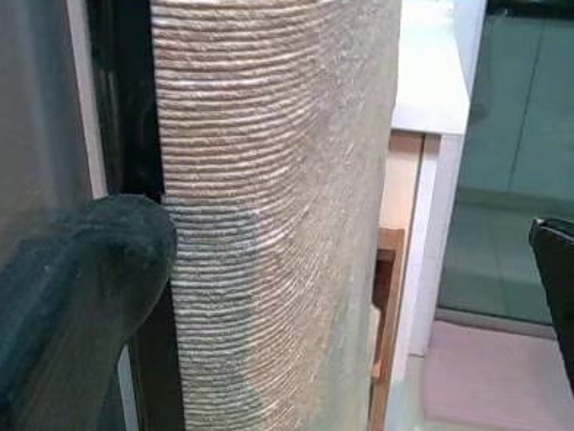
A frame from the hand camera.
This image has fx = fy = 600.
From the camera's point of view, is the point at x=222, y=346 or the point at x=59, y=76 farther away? point at x=222, y=346
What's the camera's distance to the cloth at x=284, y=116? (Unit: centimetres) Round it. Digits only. 10
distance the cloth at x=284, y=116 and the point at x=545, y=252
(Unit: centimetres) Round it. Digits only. 5
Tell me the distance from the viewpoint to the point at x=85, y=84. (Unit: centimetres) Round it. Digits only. 9
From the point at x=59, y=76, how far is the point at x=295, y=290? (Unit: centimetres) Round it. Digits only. 7
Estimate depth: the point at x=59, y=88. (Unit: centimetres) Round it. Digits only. 9
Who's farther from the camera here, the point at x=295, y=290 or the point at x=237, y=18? point at x=295, y=290
